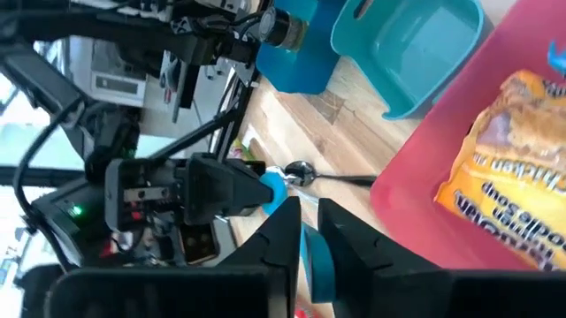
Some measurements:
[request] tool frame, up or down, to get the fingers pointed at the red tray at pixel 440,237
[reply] down
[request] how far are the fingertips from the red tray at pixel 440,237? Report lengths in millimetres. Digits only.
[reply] 187
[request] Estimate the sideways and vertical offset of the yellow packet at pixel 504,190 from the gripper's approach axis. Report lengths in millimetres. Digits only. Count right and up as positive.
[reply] [132, -27]
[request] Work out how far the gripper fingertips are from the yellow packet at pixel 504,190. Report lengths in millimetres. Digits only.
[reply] 152
